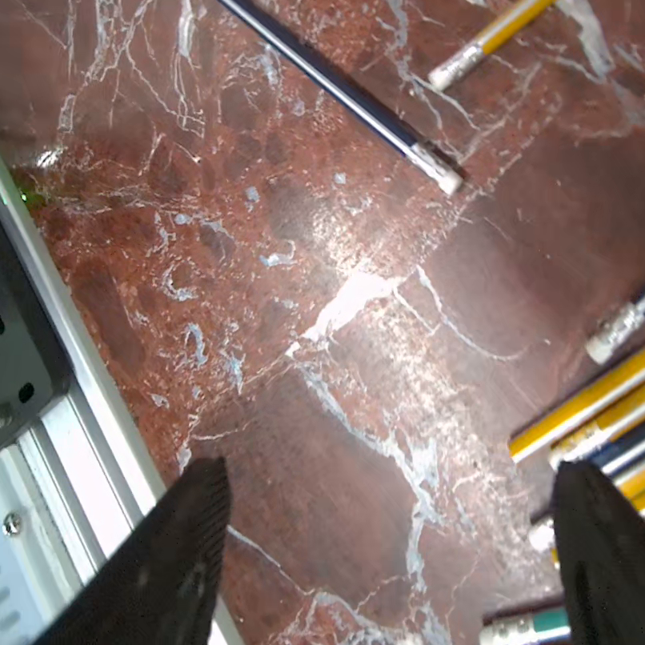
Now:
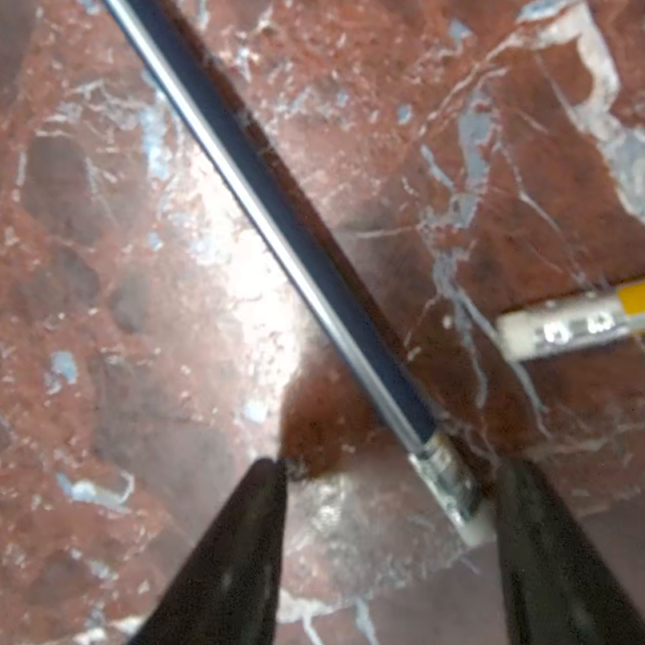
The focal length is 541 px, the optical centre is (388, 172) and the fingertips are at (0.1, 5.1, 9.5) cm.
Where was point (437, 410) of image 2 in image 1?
[420, 137]
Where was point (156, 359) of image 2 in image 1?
[291, 172]
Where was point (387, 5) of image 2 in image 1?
out of view
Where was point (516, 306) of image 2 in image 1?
[436, 67]
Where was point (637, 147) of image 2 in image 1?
out of view
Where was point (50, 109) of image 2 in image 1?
[226, 74]
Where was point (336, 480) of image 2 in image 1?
[387, 200]
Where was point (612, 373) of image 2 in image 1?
[495, 82]
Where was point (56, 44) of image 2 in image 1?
[224, 46]
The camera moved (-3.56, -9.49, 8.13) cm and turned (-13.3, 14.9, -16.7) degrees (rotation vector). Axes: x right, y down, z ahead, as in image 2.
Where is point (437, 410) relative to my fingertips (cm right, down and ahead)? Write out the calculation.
Same point in image 1: (420, 137)
Lens distortion: small
With the camera's turn undone = (420, 137) rotated by (13.3, -14.9, 16.7) degrees = (306, -4)
Parallax in y = -4 - 410 = -414 px
Pixels from centre = -4 - 172 = -176 px
Depth = (focal length * move down - pixels from centre * move ahead) / parallax = (541 * (-9.49) - (-176) * 8.13) / (-414) = (-5134.09 - (-1430.88)) / (-414) = -3703.21 / (-414) = 8.9 cm
Right of the camera: about 0.8 cm
Down from the camera: about 3.7 cm
From the fingertips = (right, down, depth) - fingertips = (0.8, 3.7, 8.9) - (0.1, 5.1, 9.5) = (0.7, -1.4, -0.6) cm
Between the fingers? maybe
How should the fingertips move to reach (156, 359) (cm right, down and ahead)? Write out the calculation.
Same point in image 1: (291, 172)
Lens distortion: small
With the camera's turn undone = (291, 172) rotated by (13.3, -14.9, 16.7) degrees = (155, -15)
Parallax in y = -15 - 359 = -374 px
Pixels from centre = -15 - 172 = -187 px
Depth = (focal length * move down - pixels from centre * move ahead) / parallax = (541 * (-9.49) - (-187) * 8.13) / (-374) = (-5134.09 - (-1520.31)) / (-374) = -3613.78 / (-374) = 9.7 cm
Right of the camera: about -4.1 cm
Down from the camera: about 3.1 cm
From the fingertips = (right, down, depth) - fingertips = (-4.1, 3.1, 9.7) - (0.1, 5.1, 9.5) = (-4.2, -2.0, 0.2) cm
Between the fingers? maybe
